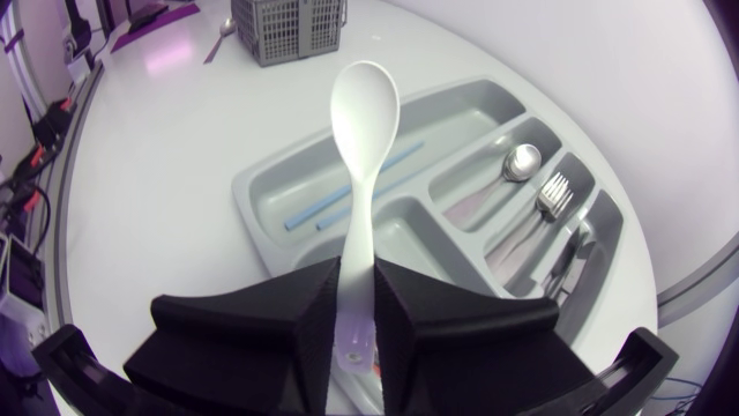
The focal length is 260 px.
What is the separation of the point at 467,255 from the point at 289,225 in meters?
0.142

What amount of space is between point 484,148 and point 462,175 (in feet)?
0.116

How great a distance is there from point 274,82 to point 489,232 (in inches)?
13.06

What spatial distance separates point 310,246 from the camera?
173mm

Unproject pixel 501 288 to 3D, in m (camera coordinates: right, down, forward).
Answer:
(0.100, 0.066, 0.157)

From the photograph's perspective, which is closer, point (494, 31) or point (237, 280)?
point (237, 280)

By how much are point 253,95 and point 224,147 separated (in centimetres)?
10.0

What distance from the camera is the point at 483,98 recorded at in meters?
0.329

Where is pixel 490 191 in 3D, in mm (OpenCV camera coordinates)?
(143, -4, 261)

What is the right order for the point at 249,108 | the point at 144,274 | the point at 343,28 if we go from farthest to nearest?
the point at 343,28 > the point at 249,108 > the point at 144,274

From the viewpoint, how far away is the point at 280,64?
37.3cm

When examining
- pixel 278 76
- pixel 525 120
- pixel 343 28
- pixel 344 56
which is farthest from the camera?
pixel 343 28

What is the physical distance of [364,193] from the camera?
0.372 feet

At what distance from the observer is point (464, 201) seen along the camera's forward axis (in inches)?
9.80

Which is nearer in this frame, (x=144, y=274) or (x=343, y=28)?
(x=144, y=274)

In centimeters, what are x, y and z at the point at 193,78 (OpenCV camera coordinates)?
(-27.6, -19.5, 34.3)

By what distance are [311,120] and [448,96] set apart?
16.8cm

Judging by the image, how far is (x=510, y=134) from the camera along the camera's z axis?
0.849 ft

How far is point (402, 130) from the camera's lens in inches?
11.12

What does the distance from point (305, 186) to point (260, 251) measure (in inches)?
3.37

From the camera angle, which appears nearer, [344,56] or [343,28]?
[344,56]

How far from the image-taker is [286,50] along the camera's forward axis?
35.6 cm

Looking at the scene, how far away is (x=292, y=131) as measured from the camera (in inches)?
11.22
